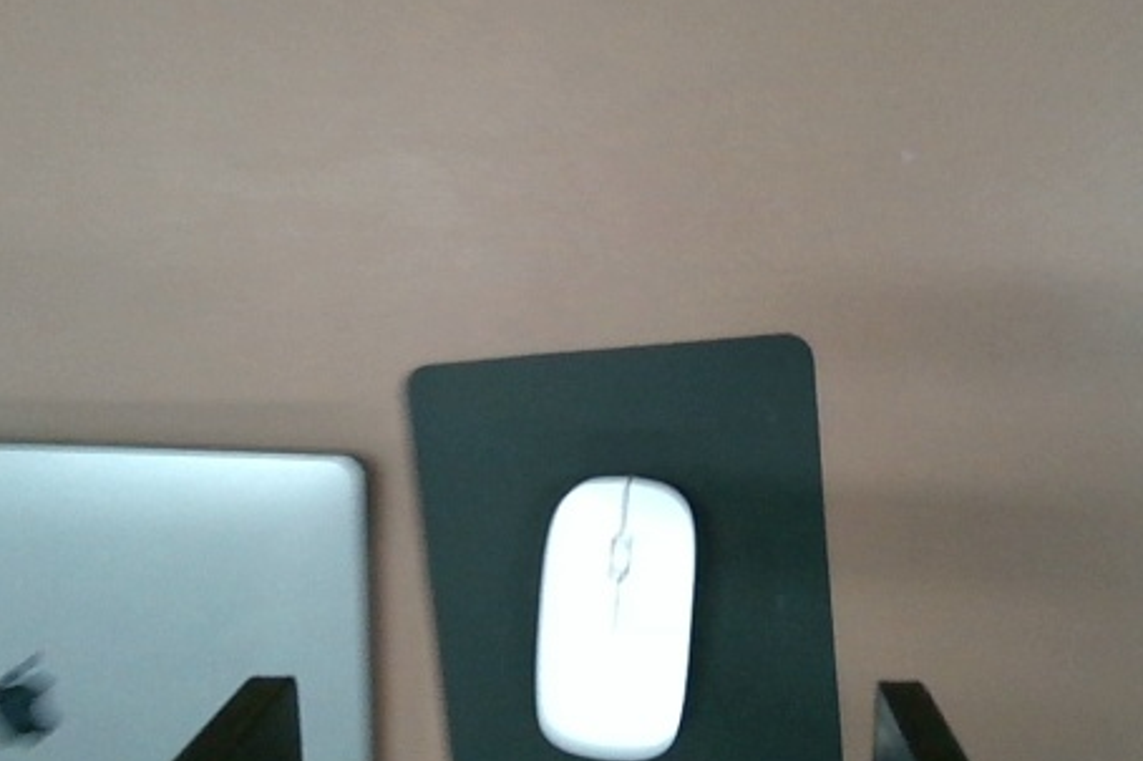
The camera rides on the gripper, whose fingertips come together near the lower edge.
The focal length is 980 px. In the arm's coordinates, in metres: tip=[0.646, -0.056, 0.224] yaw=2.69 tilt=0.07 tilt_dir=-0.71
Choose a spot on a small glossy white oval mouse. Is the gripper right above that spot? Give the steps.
Small glossy white oval mouse: at (620, 543)
Spot straight below the gripper: (656, 489)
Gap right in the picture ≈ -0.014 m
Gap up in the picture ≈ -0.020 m
Picture right, in the arm's axes = (cos(yaw), sin(yaw)) = (cos(2.69), sin(2.69)) = (-0.900, 0.436)
Picture up, in the arm's axes = (-sin(yaw), cos(yaw)) = (-0.436, -0.900)
Move = gap right × picture right + gap up × picture up = -0.014 × (-0.900, 0.436) + (-0.020) × (-0.436, -0.900) = (0.021, 0.012) m
New position = tip + move = (0.646, -0.056) + (0.021, 0.012) = (0.667, -0.044) m
Distance to move = √(0.021² + 0.012²) = 0.024 m
Lined up (within 0.02 m)? 0.024 ≥ 0.02, so no
